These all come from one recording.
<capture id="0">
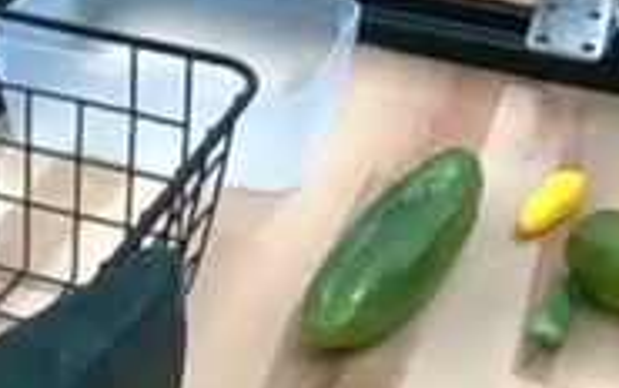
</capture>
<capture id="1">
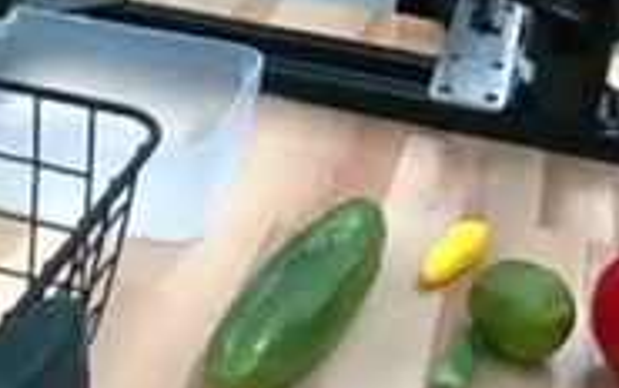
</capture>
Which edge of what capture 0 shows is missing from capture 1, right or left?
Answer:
left
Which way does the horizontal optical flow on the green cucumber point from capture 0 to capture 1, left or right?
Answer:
left
